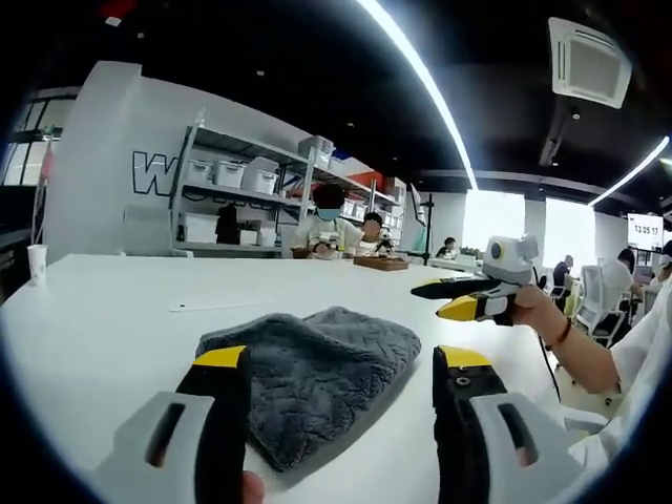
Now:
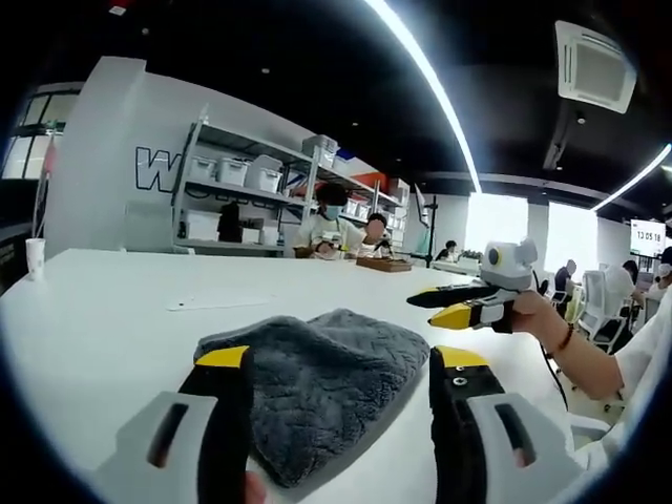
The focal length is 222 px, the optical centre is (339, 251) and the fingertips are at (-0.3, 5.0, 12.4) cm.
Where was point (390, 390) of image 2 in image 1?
[379, 381]
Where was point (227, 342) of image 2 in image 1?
[226, 339]
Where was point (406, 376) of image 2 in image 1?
[396, 368]
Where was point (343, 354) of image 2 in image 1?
[335, 348]
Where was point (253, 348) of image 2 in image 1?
[250, 344]
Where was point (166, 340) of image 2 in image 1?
[167, 339]
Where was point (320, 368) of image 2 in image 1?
[314, 361]
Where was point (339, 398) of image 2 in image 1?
[331, 388]
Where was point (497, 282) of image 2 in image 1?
[499, 276]
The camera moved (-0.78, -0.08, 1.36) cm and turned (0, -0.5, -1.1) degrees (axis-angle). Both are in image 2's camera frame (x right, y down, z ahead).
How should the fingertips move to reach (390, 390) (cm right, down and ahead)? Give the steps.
In image 1: (379, 381)
Lens distortion: too large to triangulate
Estimated depth ≈ 16.0 cm
Right of the camera ≈ 4.3 cm
Down from the camera ≈ 11.8 cm
Offset = (right, down, depth) - fingertips = (4.3, 11.8, 16.0) - (-0.3, 5.0, 12.4) = (4.6, 6.8, 3.6) cm
Between the fingers? no
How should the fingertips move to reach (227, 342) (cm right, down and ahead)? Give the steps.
In image 1: (226, 339)
Lens distortion: too large to triangulate
Estimated depth ≈ 17.5 cm
Right of the camera ≈ -10.4 cm
Down from the camera ≈ 8.4 cm
Offset = (right, down, depth) - fingertips = (-10.4, 8.4, 17.5) - (-0.3, 5.0, 12.4) = (-10.1, 3.4, 5.1) cm
Between the fingers? no
